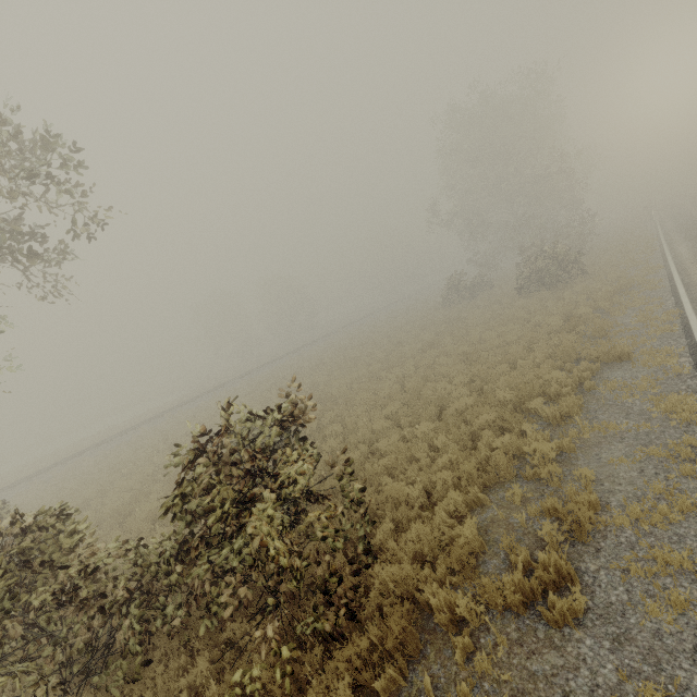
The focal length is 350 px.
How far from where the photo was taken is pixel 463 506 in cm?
677

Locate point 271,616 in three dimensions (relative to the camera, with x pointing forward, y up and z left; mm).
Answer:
(5758, -4435, 1269)

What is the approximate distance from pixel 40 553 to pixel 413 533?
19.9 ft

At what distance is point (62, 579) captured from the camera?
4.97m

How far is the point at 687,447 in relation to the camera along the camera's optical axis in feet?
20.1

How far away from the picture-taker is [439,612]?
15.7 feet

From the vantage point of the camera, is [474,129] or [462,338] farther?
[474,129]

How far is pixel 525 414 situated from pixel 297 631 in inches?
292

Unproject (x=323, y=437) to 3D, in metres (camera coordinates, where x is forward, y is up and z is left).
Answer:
(12.77, -3.25, 0.90)

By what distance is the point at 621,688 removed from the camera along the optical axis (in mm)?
3484

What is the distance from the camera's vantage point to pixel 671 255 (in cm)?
1958

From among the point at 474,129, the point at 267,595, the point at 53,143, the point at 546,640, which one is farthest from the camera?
the point at 474,129

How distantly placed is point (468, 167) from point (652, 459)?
1353 inches

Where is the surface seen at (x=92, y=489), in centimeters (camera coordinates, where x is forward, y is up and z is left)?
(1759, -712, 1295)

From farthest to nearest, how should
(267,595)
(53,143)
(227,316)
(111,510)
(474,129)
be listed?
(227,316) → (474,129) → (111,510) → (53,143) → (267,595)

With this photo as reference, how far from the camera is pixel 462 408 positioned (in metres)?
10.5

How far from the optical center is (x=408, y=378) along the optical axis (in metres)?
15.5

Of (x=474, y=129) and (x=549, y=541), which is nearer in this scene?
(x=549, y=541)

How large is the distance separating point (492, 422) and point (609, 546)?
178 inches

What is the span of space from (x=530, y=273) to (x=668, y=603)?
75.1ft

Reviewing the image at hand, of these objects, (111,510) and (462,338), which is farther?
(462,338)
